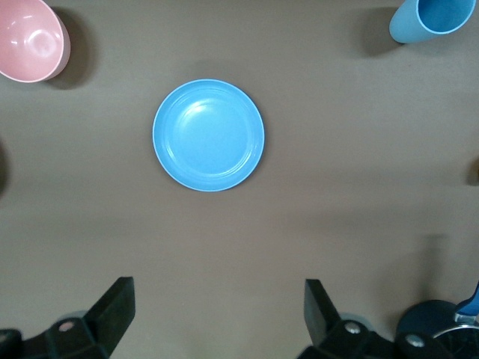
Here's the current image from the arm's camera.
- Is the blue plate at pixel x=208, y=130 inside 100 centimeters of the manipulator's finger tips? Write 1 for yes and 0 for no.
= 1
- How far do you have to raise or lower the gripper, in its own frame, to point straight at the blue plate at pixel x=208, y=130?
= 10.8 centimeters up
